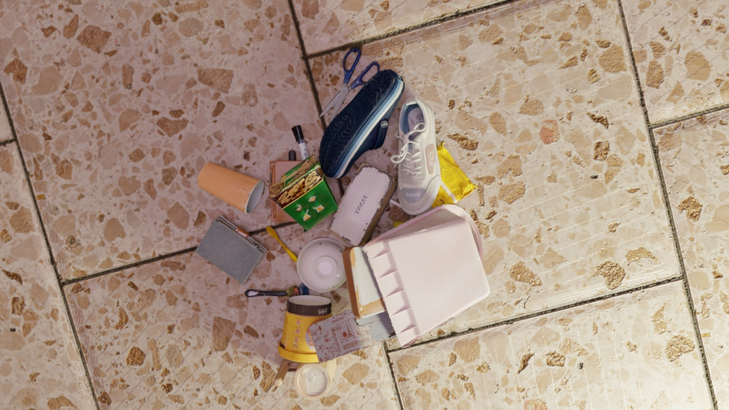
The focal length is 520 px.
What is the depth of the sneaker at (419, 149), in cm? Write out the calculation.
Opposite edges: (408, 100), (420, 213)
Actual size parallel to the image plane ≈ 22.9 cm
Apparent size = √((420 − 408)² + (213 − 100)²) = 114 px
Depth = focal length × actual size ÷ apparent size = 520 × 22.9 ÷ 114 = 104.5 cm
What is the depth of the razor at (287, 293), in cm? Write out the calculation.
Opposite edges: (245, 295), (309, 288)
Actual size parallel to the image plane ≈ 14.1 cm
Apparent size = √((309 − 245)² + (295 − 288)²) = 64 px
Depth = focal length × actual size ÷ apparent size = 520 × 14.1 ÷ 64 = 114.6 cm
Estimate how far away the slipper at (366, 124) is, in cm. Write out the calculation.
Opposite edges: (403, 81), (322, 171)
Actual size parallel to the image plane ≈ 25.2 cm
Apparent size = √((403 − 322)² + (171 − 81)²) = 121 px
Depth = focal length × actual size ÷ apparent size = 520 × 25.2 ÷ 121 = 108.3 cm
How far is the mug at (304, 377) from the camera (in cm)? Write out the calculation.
Opposite edges: (274, 380), (333, 379)
Actual size parallel to the image plane ≈ 12.6 cm
Apparent size = √((333 − 274)² + (380 − 379)²) = 59 px
Depth = focal length × actual size ÷ apparent size = 520 × 12.6 ÷ 59 = 111.1 cm
